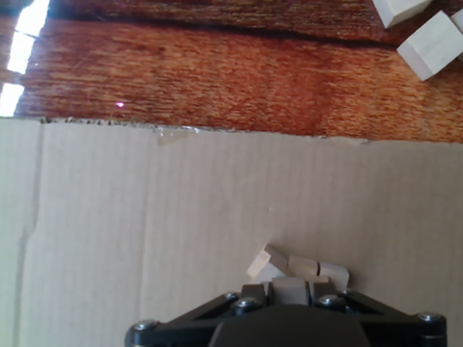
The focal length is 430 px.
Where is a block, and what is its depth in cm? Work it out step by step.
Position in the image: (438, 42)
Edges: (419, 29), (447, 64)
Size in the image = √((447 - 419)² + (64 - 29)²) = 45 px
Physical size ≈ 2.9 cm
Distance from the camera = focal length × physical size / size in the image = 430 × 2.9 / 45 = 27.7 cm
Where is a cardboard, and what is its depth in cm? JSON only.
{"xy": [133, 218], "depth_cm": 31.5}
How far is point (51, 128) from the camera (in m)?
0.32
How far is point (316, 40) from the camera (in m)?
0.32
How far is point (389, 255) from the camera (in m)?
0.31
